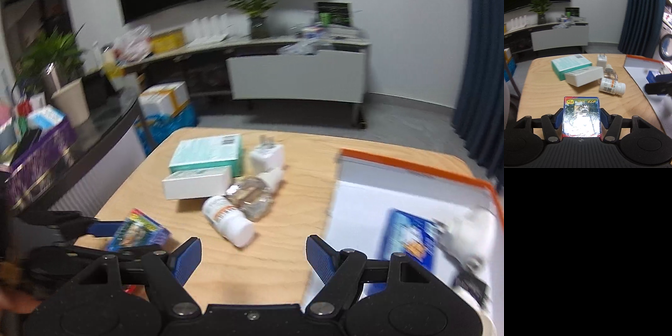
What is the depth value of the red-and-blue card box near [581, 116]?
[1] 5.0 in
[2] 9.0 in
1

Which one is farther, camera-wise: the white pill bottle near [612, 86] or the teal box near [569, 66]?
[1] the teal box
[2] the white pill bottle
1

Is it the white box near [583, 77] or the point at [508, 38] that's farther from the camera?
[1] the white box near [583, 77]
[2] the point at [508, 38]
2

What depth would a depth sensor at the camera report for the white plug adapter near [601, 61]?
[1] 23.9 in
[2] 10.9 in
2

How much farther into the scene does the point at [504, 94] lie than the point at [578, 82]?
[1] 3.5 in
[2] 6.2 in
1

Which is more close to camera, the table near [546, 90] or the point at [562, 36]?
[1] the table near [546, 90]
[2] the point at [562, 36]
1

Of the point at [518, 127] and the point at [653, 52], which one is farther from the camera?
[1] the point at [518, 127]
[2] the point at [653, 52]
2

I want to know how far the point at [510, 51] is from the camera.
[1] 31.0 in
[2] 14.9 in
1

